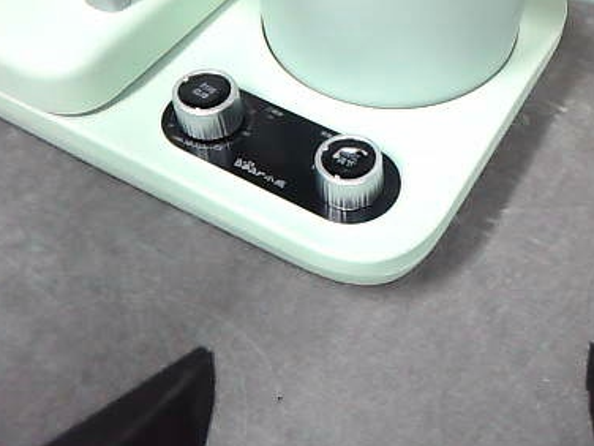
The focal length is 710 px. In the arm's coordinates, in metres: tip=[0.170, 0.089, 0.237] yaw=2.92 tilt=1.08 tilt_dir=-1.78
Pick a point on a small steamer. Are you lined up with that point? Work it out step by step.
Small steamer: pixel (402, 11)
Where the gripper would land, going straight down: below the picture
Error right in the picture ≈ -0.001 m
Error up in the picture ≈ 0.227 m
Picture right, in the arm's axes = (cos(yaw), sin(yaw)) = (cos(2.92), sin(2.92)) = (-0.976, 0.220)
Picture up, in the arm's axes = (-sin(yaw), cos(yaw)) = (-0.220, -0.976)
Move = error right × picture right + error up × picture up = -0.001 × (-0.976, 0.220) + 0.227 × (-0.220, -0.976) = (-0.049, -0.222) m
Target = tip + move = (0.170, 0.089) + (-0.049, -0.222) = (0.121, -0.133) m
Distance to move = √((-0.049)² + (-0.222)²) = 0.227 m
Lined up (within 0.02 m)? 0.227 ≥ 0.02, so no
